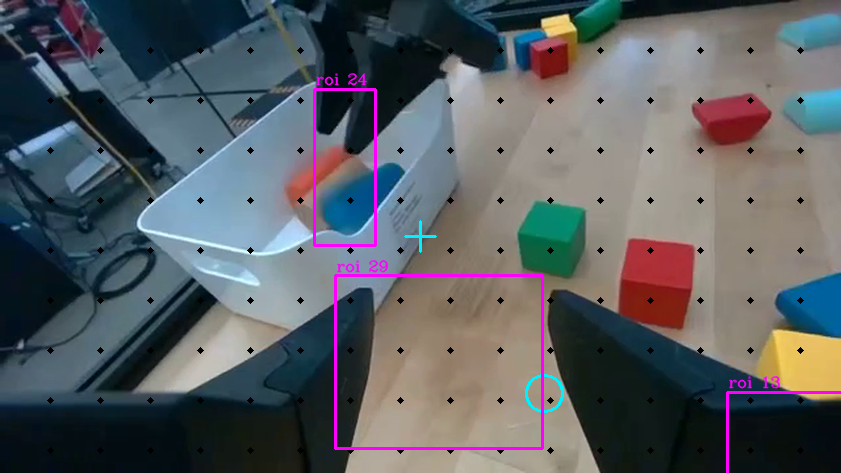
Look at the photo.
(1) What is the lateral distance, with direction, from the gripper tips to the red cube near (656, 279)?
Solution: 9.6cm right
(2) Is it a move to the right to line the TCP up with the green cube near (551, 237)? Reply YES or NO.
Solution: YES
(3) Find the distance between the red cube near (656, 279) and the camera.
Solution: 19.4cm
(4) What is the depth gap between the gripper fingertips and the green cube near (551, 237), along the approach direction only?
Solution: 12.2cm
